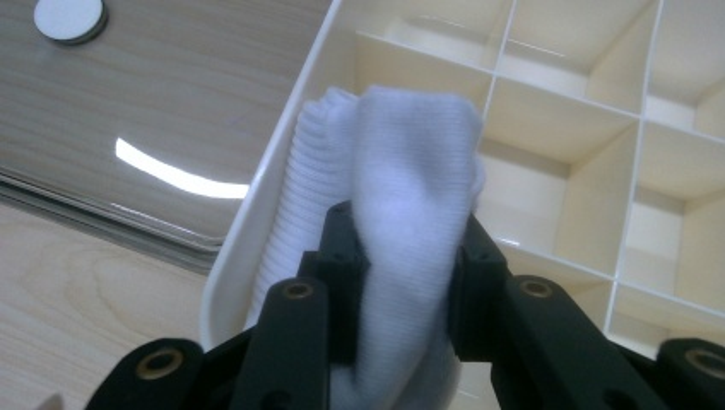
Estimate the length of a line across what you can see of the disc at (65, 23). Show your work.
True size ≈ 3.6 cm
Edge pixels: (35, 23), (106, 23)
Size in pixels = 106 - 35 = 71 px
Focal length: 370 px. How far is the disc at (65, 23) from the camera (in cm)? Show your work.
Depth = focal length · true size / size in pixels = 370 · 3.6 / 71 = 18.8 cm
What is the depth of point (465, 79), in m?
0.151
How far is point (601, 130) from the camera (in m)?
0.152
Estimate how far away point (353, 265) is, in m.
0.074
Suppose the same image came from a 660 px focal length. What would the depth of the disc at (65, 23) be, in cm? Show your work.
Depth = focal length · true size / size in pixels = 660 · 3.6 / 71 = 33.5 cm
